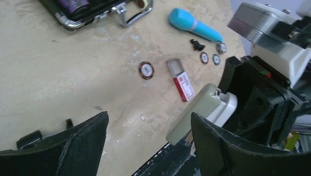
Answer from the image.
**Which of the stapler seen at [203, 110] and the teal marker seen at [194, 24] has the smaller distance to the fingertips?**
The hand is nearer to either the stapler seen at [203, 110] or the teal marker seen at [194, 24], and that one is the stapler.

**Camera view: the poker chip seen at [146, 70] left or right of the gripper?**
Measured against the claw, the poker chip seen at [146, 70] lies left.

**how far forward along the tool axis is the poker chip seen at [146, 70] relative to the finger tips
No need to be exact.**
The approach depth from the fingertips to the poker chip seen at [146, 70] is about 18 centimetres.

